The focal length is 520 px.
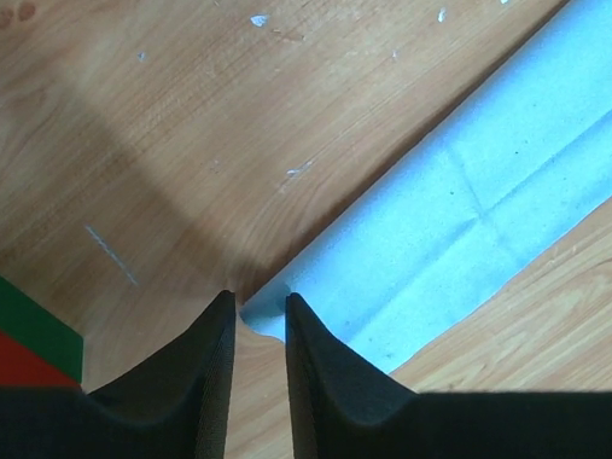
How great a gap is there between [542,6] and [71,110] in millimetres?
124

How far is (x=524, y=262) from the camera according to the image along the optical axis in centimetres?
18.6

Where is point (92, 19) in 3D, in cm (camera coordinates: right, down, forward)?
(-4.6, -4.6, 10.9)

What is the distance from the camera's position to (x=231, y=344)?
0.420 ft

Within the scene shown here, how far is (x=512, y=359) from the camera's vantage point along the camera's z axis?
213 millimetres

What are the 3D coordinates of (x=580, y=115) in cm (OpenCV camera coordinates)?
(8.2, -3.4, 16.5)

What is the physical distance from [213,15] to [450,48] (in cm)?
6.4

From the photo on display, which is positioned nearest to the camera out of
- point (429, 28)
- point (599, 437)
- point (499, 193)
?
point (599, 437)

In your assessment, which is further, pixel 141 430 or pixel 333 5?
pixel 333 5

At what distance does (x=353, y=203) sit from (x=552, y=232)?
0.076 metres

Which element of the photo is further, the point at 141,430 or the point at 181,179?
the point at 181,179

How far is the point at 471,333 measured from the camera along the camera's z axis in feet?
0.650

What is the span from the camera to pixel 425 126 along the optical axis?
0.493 ft

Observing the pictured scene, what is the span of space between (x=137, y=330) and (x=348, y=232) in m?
0.069

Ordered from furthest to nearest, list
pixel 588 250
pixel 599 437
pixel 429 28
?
pixel 588 250 → pixel 429 28 → pixel 599 437

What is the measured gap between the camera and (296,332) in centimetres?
11.1

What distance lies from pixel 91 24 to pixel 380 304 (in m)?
0.118

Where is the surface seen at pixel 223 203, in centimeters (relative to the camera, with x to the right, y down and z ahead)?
(-2.2, -0.7, 14.0)

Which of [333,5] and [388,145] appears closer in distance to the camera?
[333,5]

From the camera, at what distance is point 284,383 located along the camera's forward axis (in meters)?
0.180

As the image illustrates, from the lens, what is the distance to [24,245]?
12.7 cm

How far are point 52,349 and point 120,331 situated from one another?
0.023 metres

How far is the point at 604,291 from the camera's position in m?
0.211
